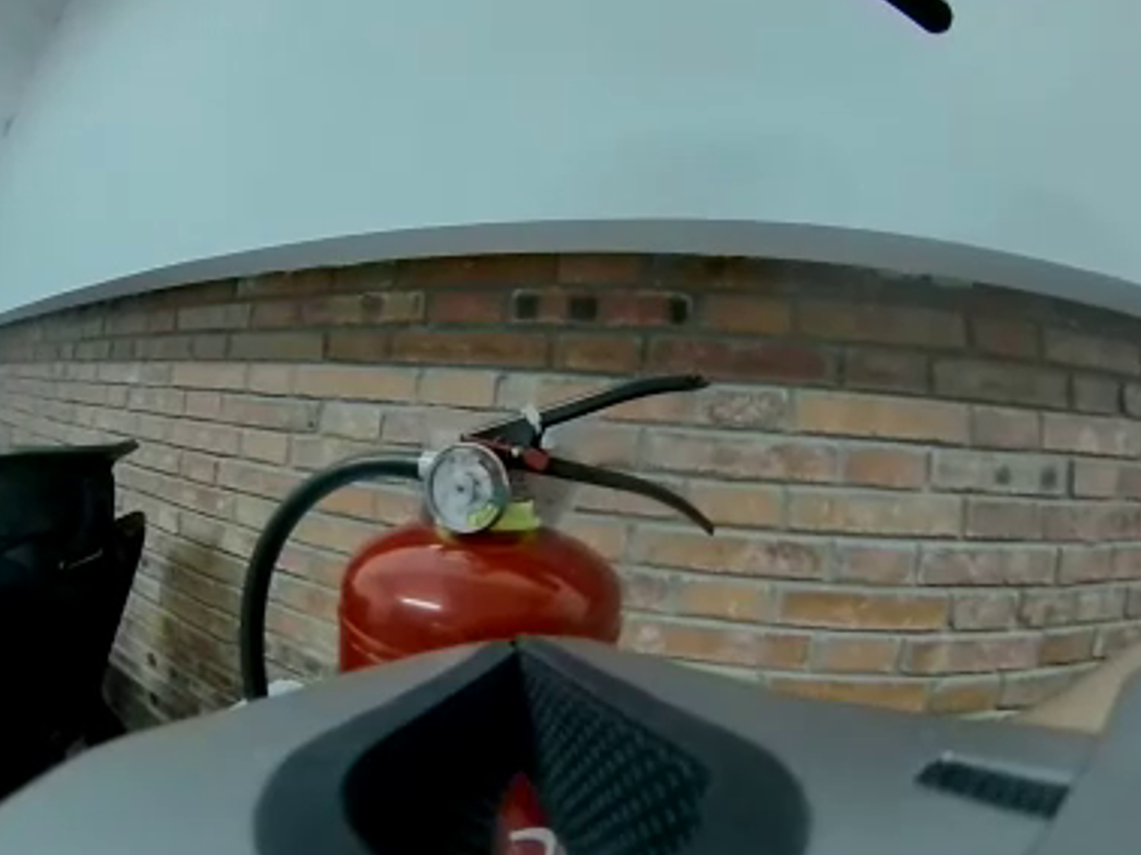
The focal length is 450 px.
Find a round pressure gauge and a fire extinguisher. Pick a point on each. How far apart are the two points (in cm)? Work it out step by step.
Round pressure gauge: at (465, 480), depth ≈ 18.4 cm
Fire extinguisher: at (477, 570), depth ≈ 17.0 cm
Difference across the image ≈ 3.4 cm
Depth difference = 18.4 - 17.0 = 1.4 cm
Distance = sqrt(difference across the image^2 + depth difference^2) = sqrt(3.4^2 + 1.4^2) = 3.7 cm
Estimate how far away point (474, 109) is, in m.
0.47
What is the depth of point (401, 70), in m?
0.50
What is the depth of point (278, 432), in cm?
71.7
